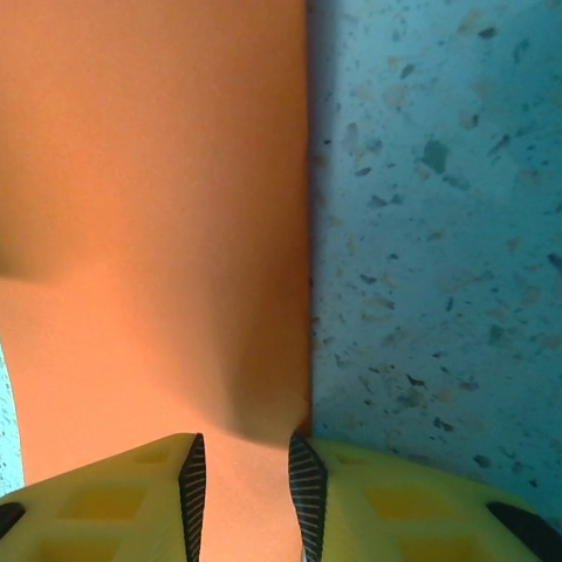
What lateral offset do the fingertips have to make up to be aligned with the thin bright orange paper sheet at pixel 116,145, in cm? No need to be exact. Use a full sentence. Taken left-right from the claw, the thin bright orange paper sheet at pixel 116,145 is located 3 cm left.
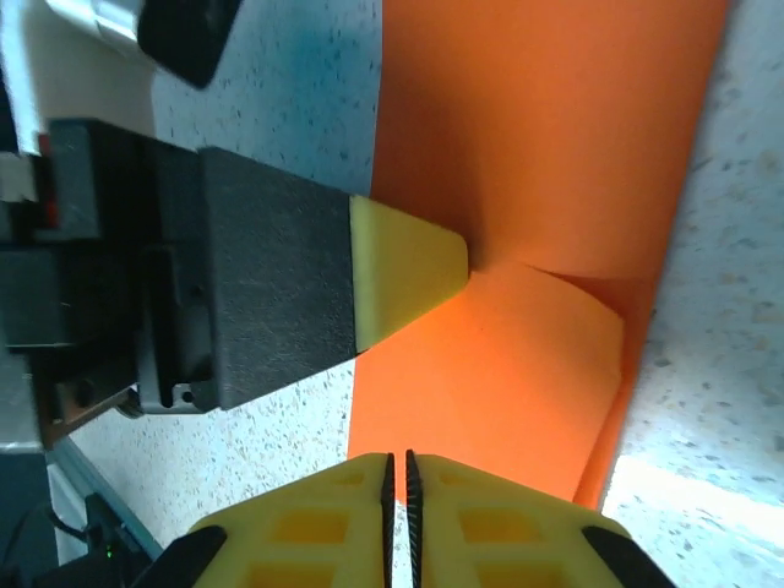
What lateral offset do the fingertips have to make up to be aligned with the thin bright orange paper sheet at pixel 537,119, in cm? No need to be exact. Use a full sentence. Taken left-right from the claw, the thin bright orange paper sheet at pixel 537,119 is located 4 cm right.
